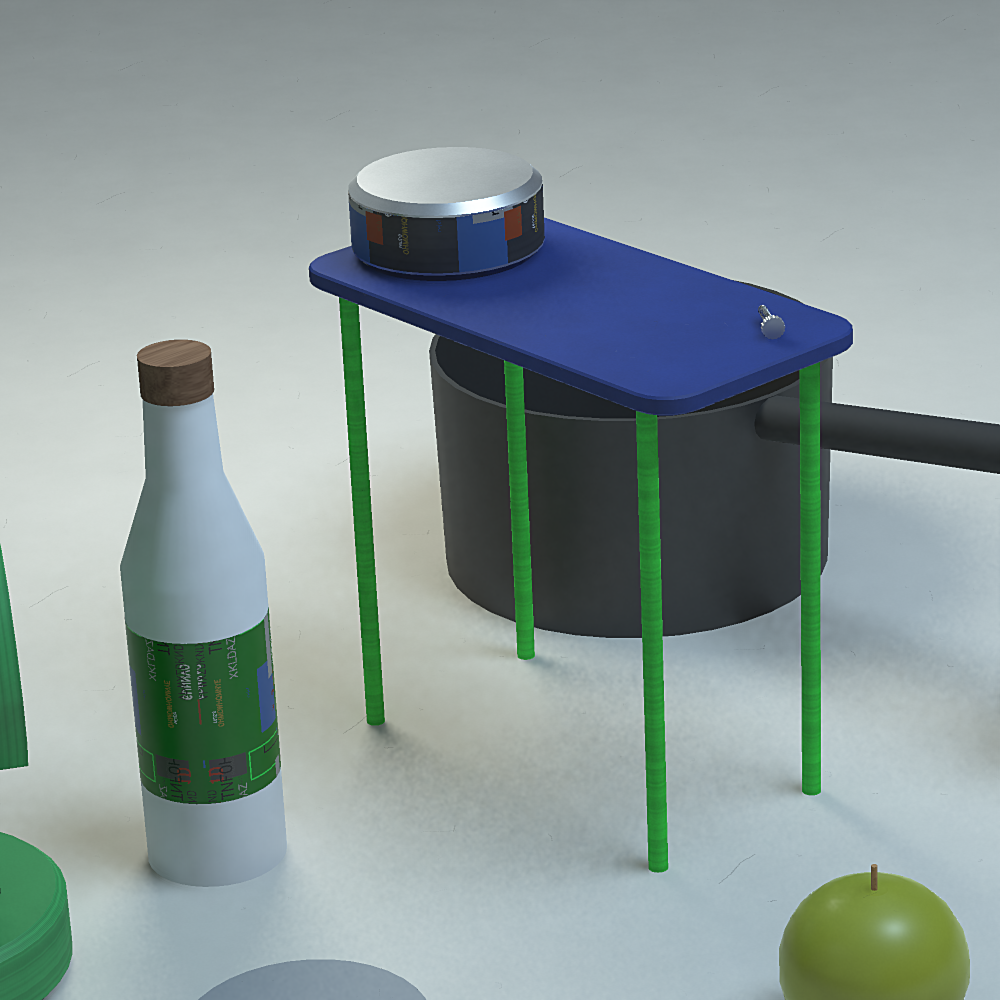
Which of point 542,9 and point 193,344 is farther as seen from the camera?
point 542,9

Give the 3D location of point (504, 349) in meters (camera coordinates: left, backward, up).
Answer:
(-0.002, -1.367, 0.062)

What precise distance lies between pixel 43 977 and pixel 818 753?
1.161ft

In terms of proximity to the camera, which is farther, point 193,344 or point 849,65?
point 849,65

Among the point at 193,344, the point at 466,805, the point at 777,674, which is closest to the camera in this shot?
the point at 193,344

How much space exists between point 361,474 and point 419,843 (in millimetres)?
169

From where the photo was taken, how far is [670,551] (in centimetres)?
159.4

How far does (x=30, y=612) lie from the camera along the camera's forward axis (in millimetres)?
1667

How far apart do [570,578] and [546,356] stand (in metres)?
0.272

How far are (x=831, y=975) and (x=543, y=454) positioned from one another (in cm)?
40.5

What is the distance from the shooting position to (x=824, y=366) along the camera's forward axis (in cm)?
161.9

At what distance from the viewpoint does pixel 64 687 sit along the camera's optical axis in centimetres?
159.0

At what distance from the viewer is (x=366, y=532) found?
150.2 cm

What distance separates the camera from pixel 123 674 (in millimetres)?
1600

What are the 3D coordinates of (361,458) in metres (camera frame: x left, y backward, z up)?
(0.062, -1.487, 0.018)

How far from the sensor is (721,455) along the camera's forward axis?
158.0cm

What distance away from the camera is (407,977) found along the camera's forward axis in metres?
1.343
